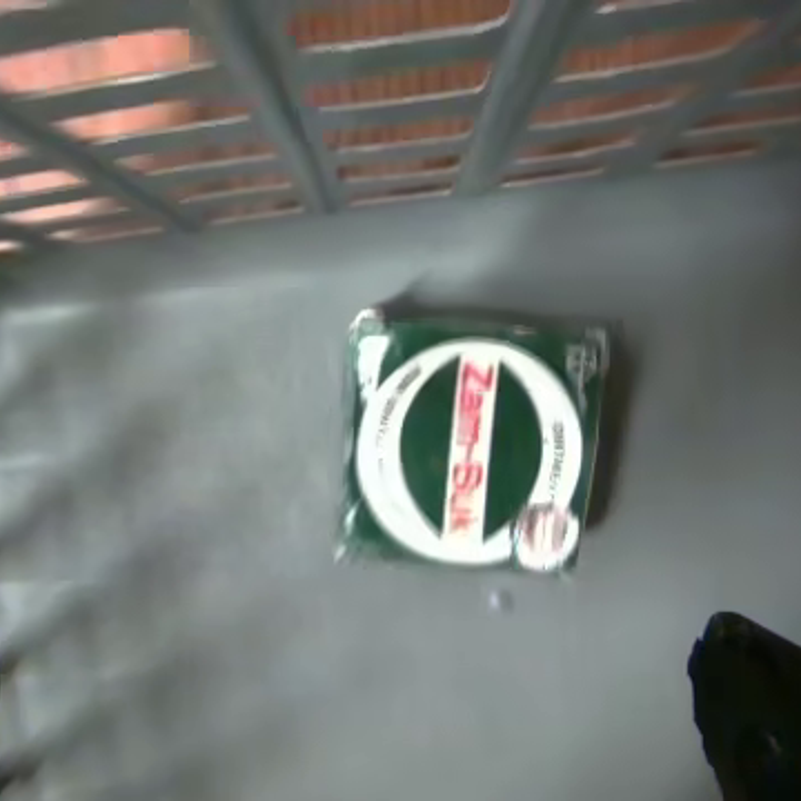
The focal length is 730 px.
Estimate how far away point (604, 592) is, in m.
0.203
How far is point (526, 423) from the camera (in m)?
0.176
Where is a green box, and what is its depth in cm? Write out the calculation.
Location: (472, 392)
Edges: (348, 434), (595, 451)
Size in pixels = sqrt((595 - 348)^2 + (451 - 434)^2) = 248 px
Physical size: about 6.0 cm
Depth = focal length * physical size / size in pixels = 730 * 6.0 / 248 = 17.7 cm
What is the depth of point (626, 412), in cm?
19.5
